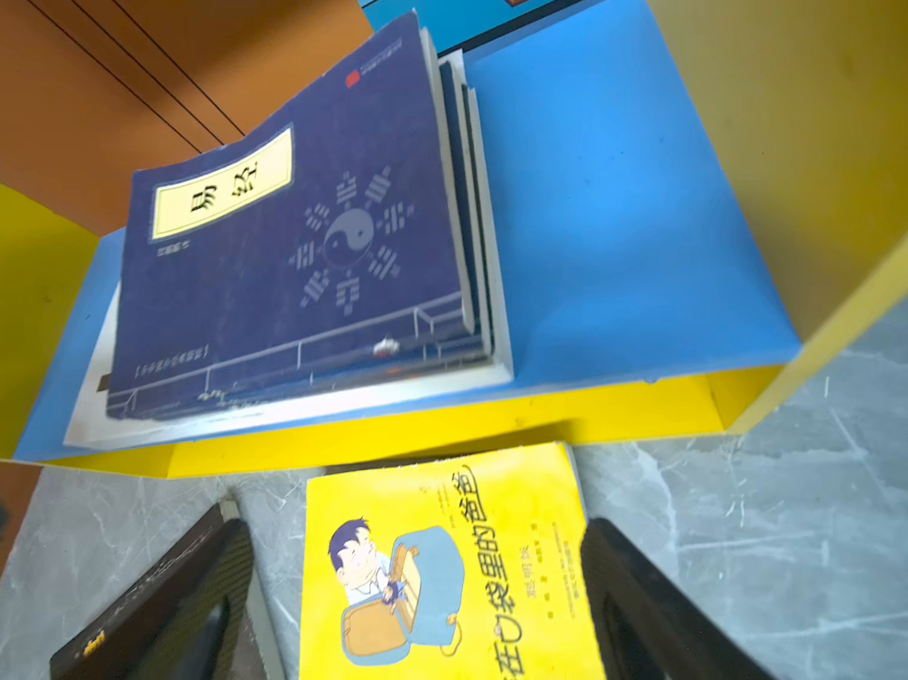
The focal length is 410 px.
Say whether the yellow book at pixel (441,558) appears up or down from the yellow label at pixel (193,202) in the image. -> down
State whether the yellow label at pixel (193,202) appears to the right or left of the fingertips in the image. -> left
Would the gripper need to travel left to come in line with the navy book at pixel (297,270), which stays still? -> Yep.
In the photo, is the navy book at pixel (297,270) further right or further left than the yellow book at pixel (441,558)? -> left
